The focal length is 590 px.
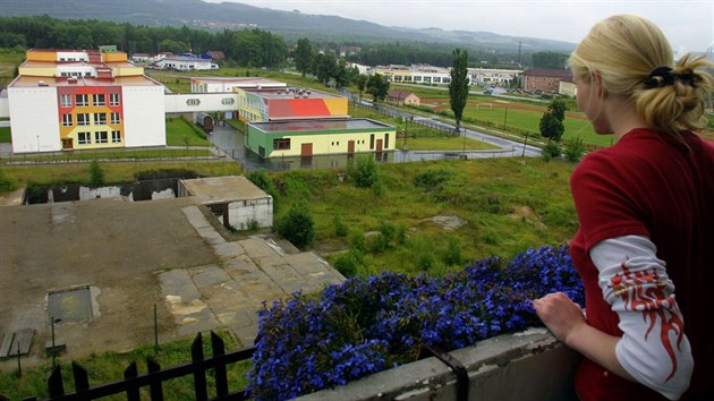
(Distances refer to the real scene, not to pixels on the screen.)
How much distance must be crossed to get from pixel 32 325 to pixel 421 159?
63.9ft

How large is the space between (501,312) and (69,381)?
5926 millimetres

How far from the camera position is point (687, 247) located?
1.45 m

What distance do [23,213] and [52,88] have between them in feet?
34.8

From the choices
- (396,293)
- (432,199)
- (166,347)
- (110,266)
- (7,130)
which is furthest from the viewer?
(7,130)

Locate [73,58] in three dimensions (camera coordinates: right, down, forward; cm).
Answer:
(-1857, -930, 3869)

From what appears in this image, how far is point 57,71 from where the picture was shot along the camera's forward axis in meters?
30.2

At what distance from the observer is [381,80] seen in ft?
152

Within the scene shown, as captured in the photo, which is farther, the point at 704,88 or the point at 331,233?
the point at 331,233

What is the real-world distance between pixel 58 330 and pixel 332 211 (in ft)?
37.2

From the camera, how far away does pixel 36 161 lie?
20.4m

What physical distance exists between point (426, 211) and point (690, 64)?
17.5m

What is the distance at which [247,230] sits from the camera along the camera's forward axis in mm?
15164

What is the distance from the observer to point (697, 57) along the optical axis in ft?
5.06

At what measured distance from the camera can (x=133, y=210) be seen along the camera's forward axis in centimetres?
1383

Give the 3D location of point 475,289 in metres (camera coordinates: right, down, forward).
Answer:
(0.47, 0.35, 2.36)

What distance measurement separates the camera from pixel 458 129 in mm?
34250

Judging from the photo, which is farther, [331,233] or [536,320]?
[331,233]

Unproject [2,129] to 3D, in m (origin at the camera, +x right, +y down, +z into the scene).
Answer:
(-16.38, -3.28, 27.36)

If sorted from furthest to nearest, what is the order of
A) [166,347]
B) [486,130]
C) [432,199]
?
[486,130] > [432,199] > [166,347]

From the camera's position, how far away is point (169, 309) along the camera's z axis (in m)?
8.62

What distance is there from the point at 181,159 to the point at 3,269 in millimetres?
12128
